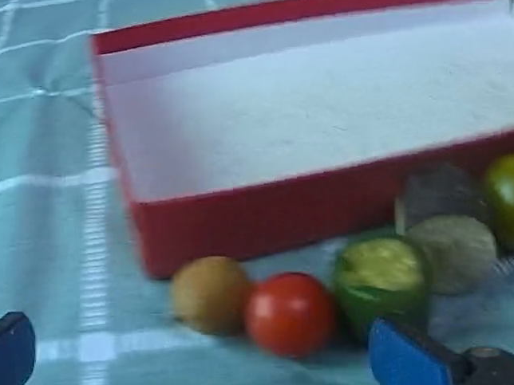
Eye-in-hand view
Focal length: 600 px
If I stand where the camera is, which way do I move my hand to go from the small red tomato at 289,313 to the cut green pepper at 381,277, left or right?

Right.

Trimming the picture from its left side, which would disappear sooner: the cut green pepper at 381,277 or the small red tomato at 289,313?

The small red tomato.

